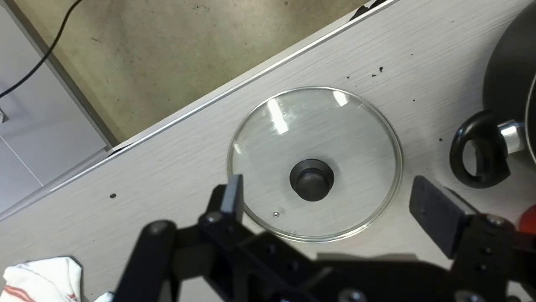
Prompt: What's the distance to the pot handle from the camera position (cm)?
Response: 30.1

Prompt: how wide the pot handle is (cm)?
Response: 5.5

Prompt: Hey, how wide's the knob (cm)?
Response: 5.7

